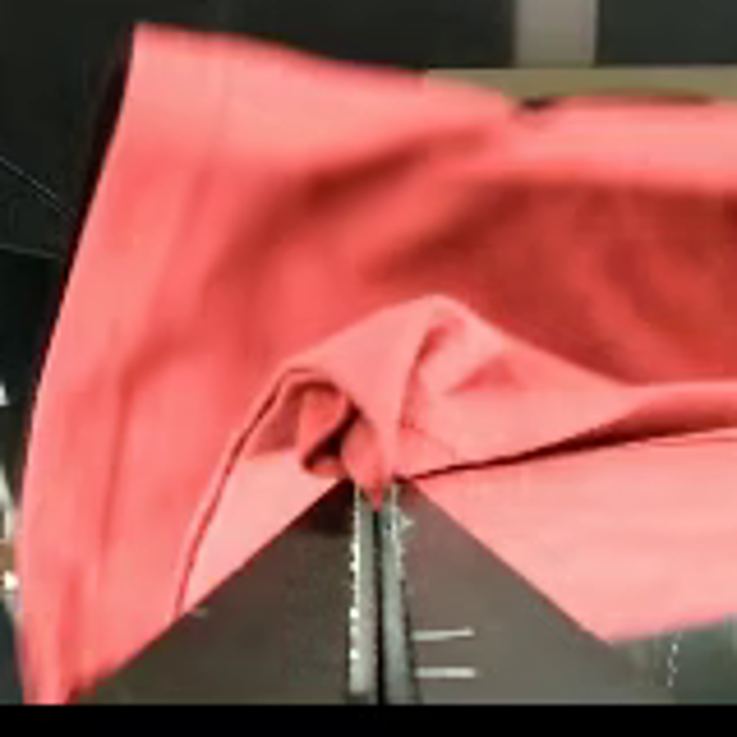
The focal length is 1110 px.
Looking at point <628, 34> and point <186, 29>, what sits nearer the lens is point <186, 29>.
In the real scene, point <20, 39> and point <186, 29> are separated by 4 cm, point to point.
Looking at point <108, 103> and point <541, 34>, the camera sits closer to point <108, 103>.
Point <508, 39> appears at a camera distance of 28 cm.
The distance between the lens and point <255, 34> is 25 cm.
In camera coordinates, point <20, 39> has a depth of 23 cm.
